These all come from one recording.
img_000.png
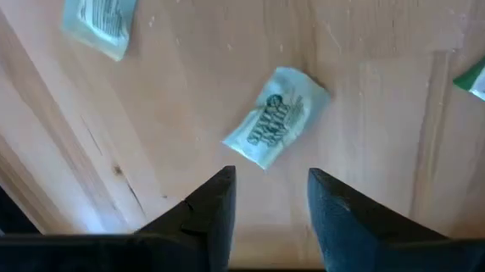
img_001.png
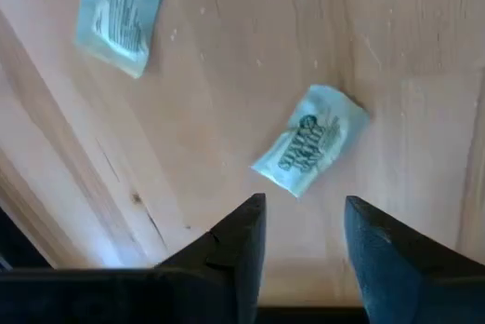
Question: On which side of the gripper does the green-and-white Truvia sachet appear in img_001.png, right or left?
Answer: Left

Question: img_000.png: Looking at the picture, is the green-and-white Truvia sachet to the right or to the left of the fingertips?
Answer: Left

